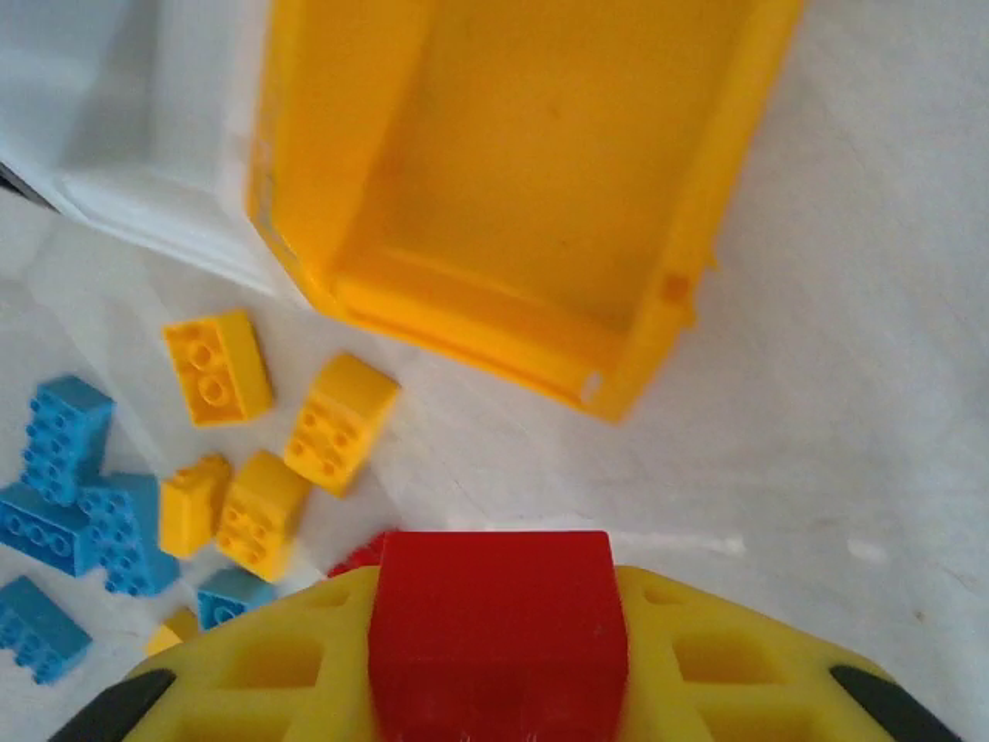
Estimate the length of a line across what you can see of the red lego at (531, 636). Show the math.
True size: about 2.9 cm
Edges: (368, 636), (626, 636)
Apparent size = 626 - 368 = 258 px
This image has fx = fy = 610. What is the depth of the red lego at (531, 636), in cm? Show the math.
Distance = focal length * true size / apparent size = 610 * 2.9 / 258 = 6.9 cm
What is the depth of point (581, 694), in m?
0.067
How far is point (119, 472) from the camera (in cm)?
33.0
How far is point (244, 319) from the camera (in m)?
0.267
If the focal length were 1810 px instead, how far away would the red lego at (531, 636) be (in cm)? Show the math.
Distance = focal length * true size / apparent size = 1810 * 2.9 / 258 = 20.3 cm
